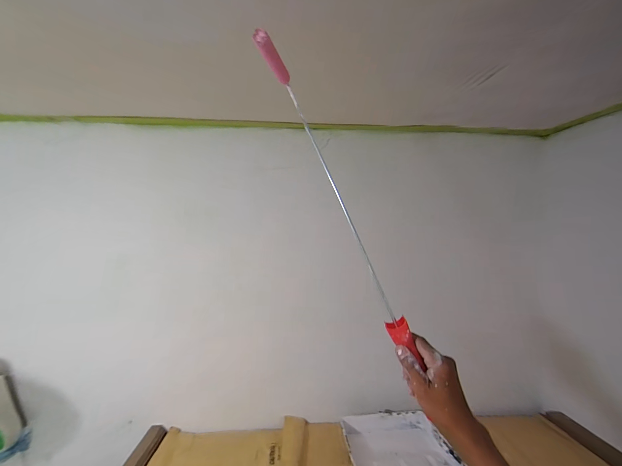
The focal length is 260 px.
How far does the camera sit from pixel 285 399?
3.255ft

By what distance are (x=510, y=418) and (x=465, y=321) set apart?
0.394m

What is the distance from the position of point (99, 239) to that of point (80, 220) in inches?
3.78

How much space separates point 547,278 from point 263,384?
1.112m

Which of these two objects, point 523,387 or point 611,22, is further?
point 523,387

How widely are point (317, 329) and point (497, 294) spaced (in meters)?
0.777

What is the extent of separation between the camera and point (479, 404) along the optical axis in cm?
119.4

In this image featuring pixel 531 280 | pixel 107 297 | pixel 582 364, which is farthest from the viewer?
pixel 107 297

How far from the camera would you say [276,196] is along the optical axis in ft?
3.554

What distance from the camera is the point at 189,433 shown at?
3.052 feet

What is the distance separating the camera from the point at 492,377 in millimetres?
1155

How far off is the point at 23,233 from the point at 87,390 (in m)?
0.638

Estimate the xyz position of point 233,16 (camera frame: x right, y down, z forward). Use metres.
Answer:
(-0.191, -0.532, 0.641)

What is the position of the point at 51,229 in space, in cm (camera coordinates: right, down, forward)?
(-100.4, -1.4, 101.1)

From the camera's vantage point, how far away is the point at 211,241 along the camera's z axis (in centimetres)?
113.6

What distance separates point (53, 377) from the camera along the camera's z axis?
3.200ft

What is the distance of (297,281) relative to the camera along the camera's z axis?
3.680 ft

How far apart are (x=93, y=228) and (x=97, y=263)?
147 millimetres

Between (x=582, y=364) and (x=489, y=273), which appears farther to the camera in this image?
(x=489, y=273)

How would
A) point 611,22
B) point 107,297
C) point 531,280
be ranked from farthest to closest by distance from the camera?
point 107,297
point 531,280
point 611,22

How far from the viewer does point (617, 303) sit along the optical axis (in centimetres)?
61.8

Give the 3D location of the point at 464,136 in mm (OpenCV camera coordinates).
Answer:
(504, -316, 859)

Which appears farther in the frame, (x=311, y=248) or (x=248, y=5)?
(x=311, y=248)
